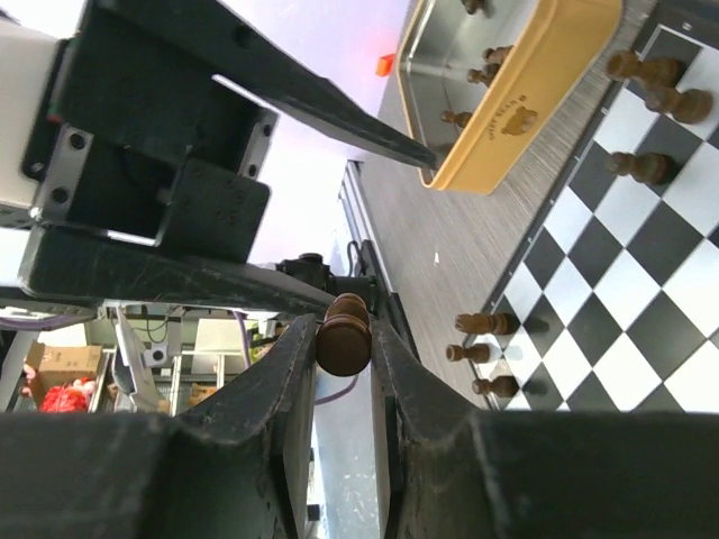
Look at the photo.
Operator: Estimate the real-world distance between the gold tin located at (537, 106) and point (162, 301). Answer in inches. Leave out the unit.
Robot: 11.2
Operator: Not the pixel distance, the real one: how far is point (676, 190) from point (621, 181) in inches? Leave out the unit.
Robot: 1.4
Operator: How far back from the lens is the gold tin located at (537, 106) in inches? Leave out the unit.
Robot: 13.4
